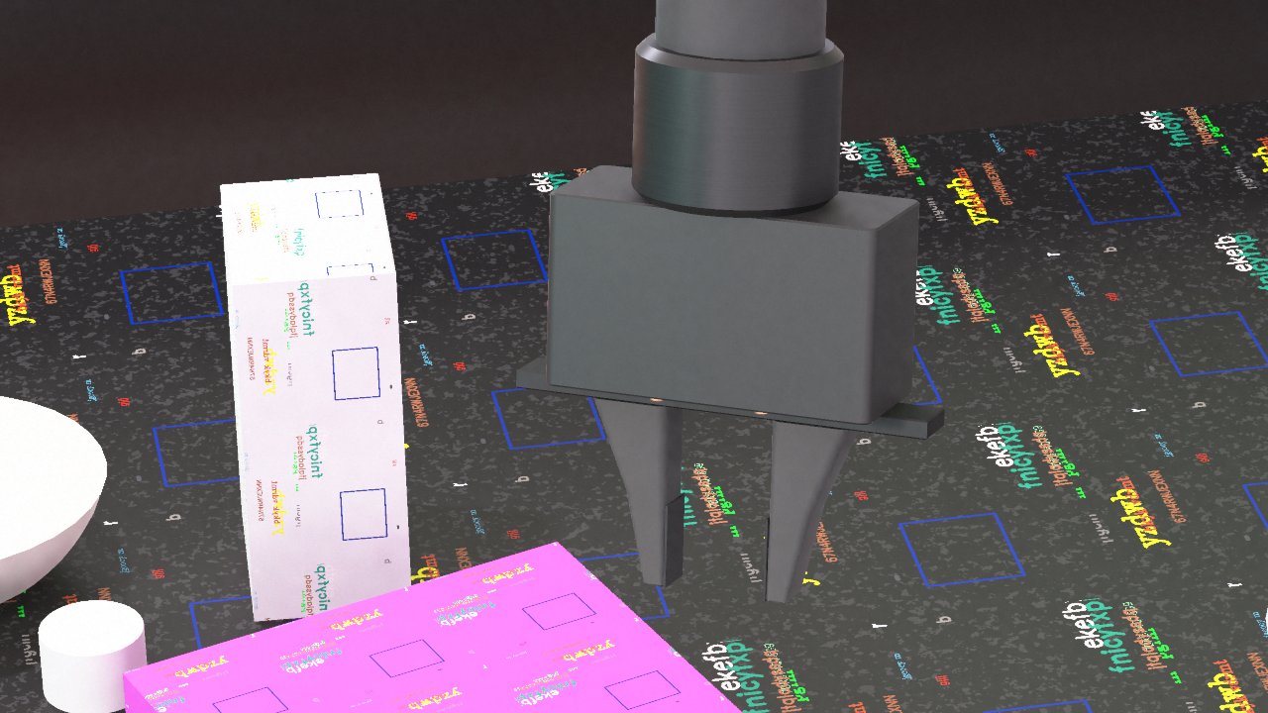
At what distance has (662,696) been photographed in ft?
6.584

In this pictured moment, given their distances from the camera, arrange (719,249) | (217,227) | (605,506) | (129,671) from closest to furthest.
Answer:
(719,249), (129,671), (605,506), (217,227)

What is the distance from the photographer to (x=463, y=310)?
7.883ft

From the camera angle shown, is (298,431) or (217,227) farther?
(217,227)

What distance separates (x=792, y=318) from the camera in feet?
5.150

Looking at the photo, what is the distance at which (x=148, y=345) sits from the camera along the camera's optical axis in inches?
93.70

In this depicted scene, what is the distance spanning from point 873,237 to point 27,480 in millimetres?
759

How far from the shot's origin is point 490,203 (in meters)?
2.497

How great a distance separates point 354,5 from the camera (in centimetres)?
259.0

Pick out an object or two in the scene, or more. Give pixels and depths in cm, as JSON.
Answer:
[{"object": "cylinder", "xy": [90, 655], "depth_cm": 209.3}]

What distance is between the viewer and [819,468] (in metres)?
1.593

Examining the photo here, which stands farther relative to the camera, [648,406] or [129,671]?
[129,671]

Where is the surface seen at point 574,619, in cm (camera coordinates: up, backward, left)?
(-10.4, -205.8, 2.4)

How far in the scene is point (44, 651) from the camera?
210.4cm

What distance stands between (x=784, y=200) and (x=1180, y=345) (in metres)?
0.823

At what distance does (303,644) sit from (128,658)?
0.306 feet

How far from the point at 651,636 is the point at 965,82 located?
69.4 centimetres

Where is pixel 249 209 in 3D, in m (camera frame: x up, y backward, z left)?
(0.060, -2.146, 0.158)
